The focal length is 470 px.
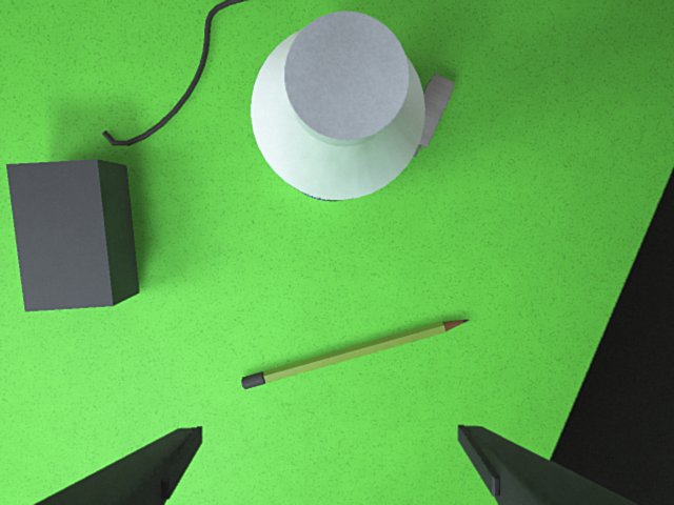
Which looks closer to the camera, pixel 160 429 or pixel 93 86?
pixel 93 86

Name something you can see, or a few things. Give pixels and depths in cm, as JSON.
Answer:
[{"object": "plug", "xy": [435, 106], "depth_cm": 25.0}, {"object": "pencil", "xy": [349, 354], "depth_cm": 26.2}, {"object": "block", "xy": [73, 234], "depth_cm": 22.3}, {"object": "bottle", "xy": [338, 107], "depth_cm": 11.4}]

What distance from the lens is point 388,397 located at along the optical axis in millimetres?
273

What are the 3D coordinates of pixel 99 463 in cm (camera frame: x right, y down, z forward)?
(-13.6, 12.1, 27.0)

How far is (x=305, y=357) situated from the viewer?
268 millimetres

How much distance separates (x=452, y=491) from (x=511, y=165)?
0.193 m

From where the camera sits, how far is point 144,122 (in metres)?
0.252

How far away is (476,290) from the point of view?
268 millimetres

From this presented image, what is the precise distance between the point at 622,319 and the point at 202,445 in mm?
706

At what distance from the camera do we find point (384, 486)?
0.278 meters

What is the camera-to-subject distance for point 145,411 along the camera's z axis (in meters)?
0.268

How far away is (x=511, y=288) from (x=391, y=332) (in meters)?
0.073

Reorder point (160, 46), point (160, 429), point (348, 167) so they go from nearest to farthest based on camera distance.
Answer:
1. point (348, 167)
2. point (160, 46)
3. point (160, 429)

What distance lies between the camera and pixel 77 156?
9.93 inches

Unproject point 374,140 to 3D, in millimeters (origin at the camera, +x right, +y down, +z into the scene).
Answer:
(11, -32, 134)

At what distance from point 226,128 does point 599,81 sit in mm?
205

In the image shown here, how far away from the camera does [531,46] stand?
256 millimetres

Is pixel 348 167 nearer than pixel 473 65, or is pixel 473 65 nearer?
pixel 348 167
